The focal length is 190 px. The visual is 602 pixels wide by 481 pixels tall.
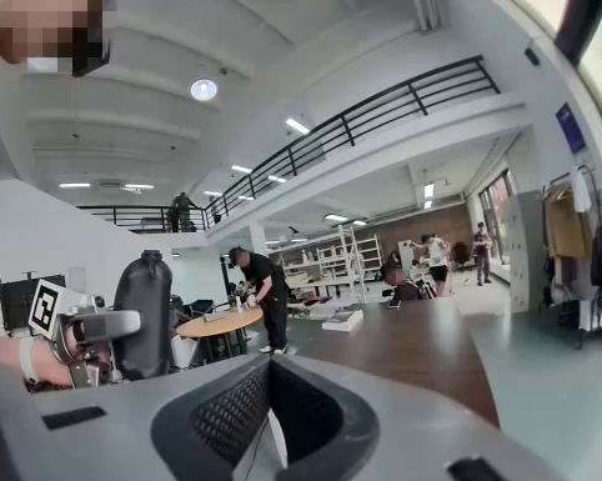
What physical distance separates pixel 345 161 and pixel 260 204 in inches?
79.79

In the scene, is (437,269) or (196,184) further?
(196,184)

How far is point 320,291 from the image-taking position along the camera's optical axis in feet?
14.102

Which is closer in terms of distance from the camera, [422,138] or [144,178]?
[422,138]

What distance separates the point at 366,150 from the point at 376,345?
2.803m

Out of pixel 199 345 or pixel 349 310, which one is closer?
pixel 349 310

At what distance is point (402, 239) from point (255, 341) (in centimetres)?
568.7

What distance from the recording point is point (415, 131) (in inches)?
93.10

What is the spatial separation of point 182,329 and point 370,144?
351.9 cm

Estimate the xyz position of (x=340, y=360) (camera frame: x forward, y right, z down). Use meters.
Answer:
(0.730, 0.187, 0.516)

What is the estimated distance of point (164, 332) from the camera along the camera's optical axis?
17.7cm

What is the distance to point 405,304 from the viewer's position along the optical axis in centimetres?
130.5

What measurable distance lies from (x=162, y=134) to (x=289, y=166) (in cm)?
392.6

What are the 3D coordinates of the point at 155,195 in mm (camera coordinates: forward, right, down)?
(6128, -5645, -1963)

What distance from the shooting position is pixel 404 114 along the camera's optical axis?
8.554 ft

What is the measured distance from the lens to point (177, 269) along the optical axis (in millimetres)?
5107

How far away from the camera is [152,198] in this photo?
6.043 metres

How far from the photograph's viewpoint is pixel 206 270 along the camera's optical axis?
5.676 meters

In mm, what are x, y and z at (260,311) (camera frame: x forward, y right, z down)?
(1985, -446, 801)

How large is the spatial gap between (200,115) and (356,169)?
4482 mm

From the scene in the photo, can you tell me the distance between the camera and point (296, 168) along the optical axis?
392.6 centimetres

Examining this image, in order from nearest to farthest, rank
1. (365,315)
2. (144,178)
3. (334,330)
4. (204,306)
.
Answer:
1. (334,330)
2. (365,315)
3. (204,306)
4. (144,178)

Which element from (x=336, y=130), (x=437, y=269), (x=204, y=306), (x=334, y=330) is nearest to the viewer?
(x=334, y=330)
